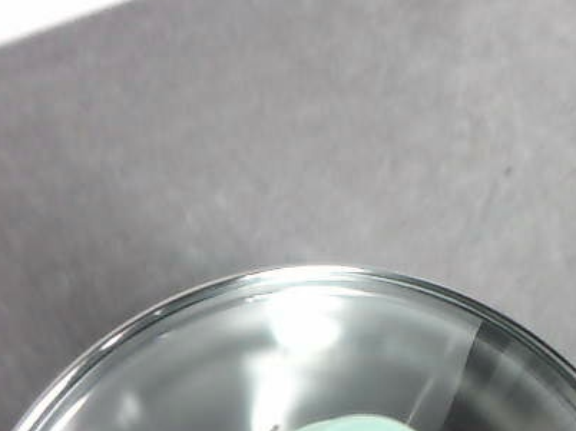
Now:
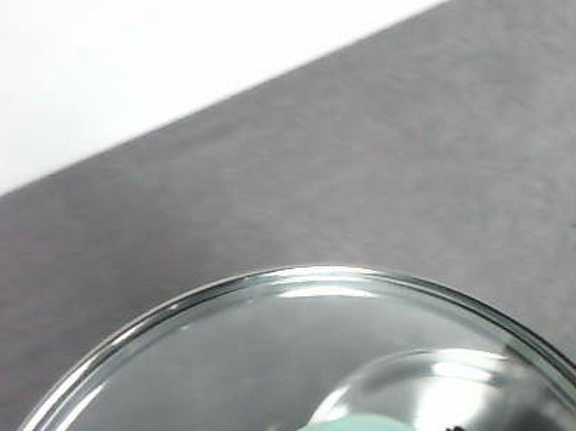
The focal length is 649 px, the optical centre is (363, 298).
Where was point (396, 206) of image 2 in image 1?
[284, 150]
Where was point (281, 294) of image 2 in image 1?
moved
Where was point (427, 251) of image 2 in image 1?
[323, 203]
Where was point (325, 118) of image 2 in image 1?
[198, 44]
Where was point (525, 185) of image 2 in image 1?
[446, 125]
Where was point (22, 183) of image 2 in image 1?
out of view
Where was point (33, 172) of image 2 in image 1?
out of view
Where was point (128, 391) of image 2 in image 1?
moved
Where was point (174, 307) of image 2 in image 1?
moved
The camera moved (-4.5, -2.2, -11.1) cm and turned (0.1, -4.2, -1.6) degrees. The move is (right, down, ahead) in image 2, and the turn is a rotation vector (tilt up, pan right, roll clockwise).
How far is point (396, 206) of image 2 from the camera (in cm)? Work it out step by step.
Match in image 1: (284, 150)
Lens distortion: small
Without the rotation = (284, 150) rotated by (-0.1, 4.2, 1.6) degrees = (336, 151)
Shift in x = 336 - 396 = -60 px
Pixels from centre = 336 - 363 = -27 px
Depth = (focal length * move right - pixels from centre * move ahead) / shift = (649 * (-4.5) - (-27) * (-11.1)) / (-60) = (-2920.5 - 299.7) / (-60) = -3220.2 / (-60) = 53.7 cm
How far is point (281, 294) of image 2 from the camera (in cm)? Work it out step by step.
Match in image 1: it moved, so can't triangulate
Depth by eye ≈ 18.1 cm
